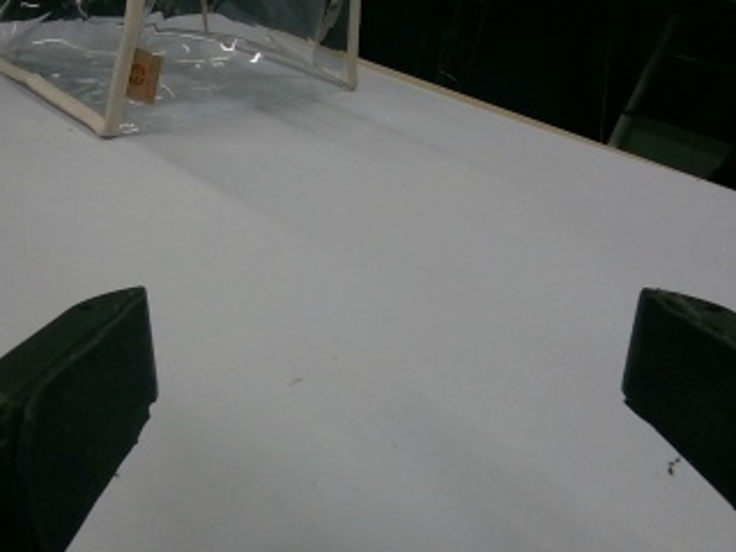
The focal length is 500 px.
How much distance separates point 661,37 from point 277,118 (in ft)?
4.373

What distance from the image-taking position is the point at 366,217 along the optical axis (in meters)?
0.288

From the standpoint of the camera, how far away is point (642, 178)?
0.405m

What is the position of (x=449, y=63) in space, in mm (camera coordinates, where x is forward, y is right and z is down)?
(1897, 306, -804)

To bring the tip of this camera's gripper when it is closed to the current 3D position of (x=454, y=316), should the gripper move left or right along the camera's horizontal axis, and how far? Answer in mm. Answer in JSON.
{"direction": "right", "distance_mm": 35}

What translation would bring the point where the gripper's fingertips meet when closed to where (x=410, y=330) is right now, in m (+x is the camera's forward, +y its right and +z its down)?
(0.102, 0.014, 0.017)

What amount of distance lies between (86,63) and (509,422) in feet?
1.299

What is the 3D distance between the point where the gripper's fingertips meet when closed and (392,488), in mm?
71

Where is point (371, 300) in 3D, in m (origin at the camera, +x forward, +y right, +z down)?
(0.226, 0.001, 0.011)

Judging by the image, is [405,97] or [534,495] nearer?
[534,495]

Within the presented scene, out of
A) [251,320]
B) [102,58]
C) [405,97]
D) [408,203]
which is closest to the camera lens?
[251,320]

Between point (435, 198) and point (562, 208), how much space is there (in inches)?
3.49

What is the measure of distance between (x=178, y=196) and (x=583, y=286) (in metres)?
0.223

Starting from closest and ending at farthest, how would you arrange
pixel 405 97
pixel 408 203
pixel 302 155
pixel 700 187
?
1. pixel 408 203
2. pixel 302 155
3. pixel 700 187
4. pixel 405 97

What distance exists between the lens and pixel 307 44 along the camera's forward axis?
0.453 meters

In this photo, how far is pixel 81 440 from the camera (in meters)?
0.064

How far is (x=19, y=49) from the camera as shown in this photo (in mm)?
382

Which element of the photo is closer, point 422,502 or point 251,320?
point 422,502

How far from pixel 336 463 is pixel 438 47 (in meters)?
1.899

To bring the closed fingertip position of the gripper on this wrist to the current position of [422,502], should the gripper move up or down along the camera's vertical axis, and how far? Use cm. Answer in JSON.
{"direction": "down", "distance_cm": 6.2}

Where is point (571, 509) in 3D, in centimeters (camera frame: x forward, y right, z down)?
(15.8, 6.3, 7.3)

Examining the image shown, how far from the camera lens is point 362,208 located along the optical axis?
295 mm

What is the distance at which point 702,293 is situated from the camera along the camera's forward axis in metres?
0.278

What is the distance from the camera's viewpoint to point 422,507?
0.493 feet

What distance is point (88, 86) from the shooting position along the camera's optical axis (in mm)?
352

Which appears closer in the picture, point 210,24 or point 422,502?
point 422,502

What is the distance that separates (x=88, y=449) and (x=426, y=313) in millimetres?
172
